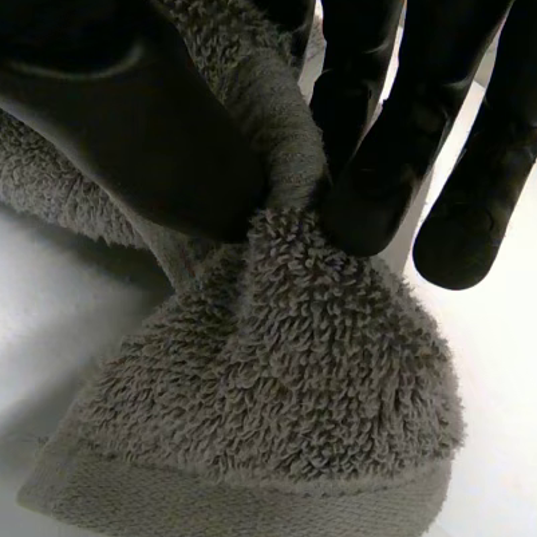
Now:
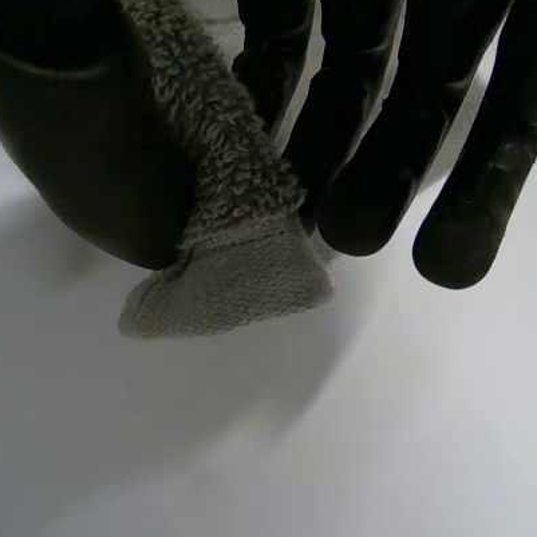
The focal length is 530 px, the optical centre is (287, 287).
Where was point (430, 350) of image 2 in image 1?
out of view
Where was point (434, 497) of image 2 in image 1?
out of view
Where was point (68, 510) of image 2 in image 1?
out of view
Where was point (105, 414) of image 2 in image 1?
out of view
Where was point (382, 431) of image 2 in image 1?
out of view
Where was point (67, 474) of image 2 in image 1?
out of view
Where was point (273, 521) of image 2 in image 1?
out of view
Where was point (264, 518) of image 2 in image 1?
out of view
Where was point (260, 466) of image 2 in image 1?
out of view
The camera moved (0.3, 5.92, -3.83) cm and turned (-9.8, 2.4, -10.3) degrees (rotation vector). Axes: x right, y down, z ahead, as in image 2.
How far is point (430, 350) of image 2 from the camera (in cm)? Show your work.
Same point in image 1: out of view, so can't triangulate
Estimated depth ~ 29.8 cm
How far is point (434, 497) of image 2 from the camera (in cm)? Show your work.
Same point in image 1: out of view, so can't triangulate
Estimated depth ~ 26.6 cm
